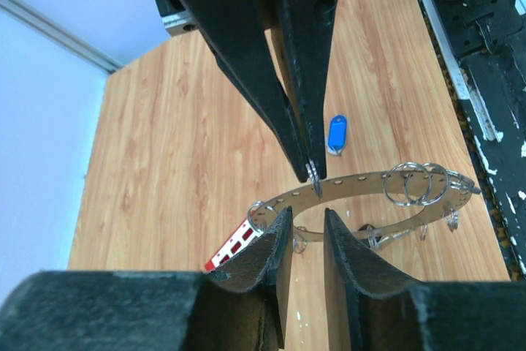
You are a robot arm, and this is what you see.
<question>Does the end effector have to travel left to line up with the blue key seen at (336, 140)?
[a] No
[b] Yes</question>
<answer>[a]</answer>
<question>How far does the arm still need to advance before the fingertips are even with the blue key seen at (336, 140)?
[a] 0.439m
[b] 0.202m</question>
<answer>[b]</answer>
